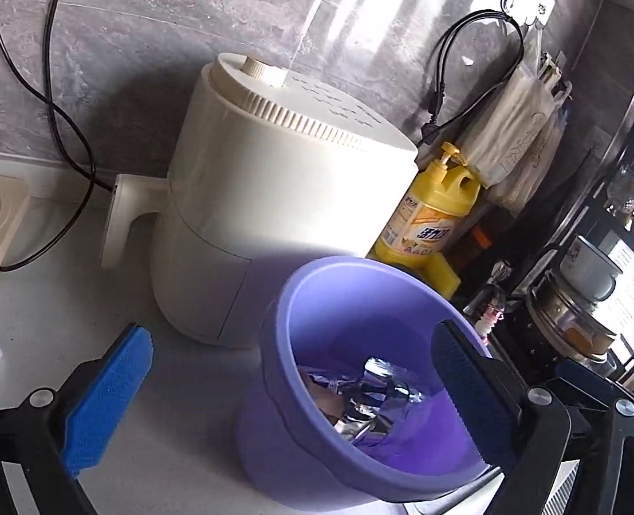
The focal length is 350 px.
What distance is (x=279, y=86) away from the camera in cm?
26.6

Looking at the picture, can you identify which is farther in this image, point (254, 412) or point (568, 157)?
point (568, 157)

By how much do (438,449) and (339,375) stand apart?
0.418 ft

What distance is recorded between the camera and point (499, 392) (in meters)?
0.076

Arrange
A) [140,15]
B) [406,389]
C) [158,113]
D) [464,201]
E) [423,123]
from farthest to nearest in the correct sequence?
[464,201], [423,123], [158,113], [140,15], [406,389]

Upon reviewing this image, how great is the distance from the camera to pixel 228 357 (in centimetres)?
35.5

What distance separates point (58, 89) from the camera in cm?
30.4

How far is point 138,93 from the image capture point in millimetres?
356

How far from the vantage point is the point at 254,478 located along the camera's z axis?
0.832 ft

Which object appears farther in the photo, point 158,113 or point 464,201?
point 464,201

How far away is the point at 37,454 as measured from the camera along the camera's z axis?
45 millimetres

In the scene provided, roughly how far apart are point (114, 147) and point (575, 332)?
786 mm

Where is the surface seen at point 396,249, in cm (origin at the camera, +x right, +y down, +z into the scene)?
(14.1, -1.4, 61.5)

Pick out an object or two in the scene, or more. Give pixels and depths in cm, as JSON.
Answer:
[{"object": "silvery foil pouch", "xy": [376, 392], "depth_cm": 27.4}, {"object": "pale countertop", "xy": [187, 500], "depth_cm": 22.4}, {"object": "white air fryer", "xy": [284, 198], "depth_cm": 25.1}]

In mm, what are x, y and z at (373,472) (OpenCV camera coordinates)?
(29, 106, 149)

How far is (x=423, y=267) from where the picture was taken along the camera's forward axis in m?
0.675

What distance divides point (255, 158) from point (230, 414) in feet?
0.772

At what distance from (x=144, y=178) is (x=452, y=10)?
19.33 inches
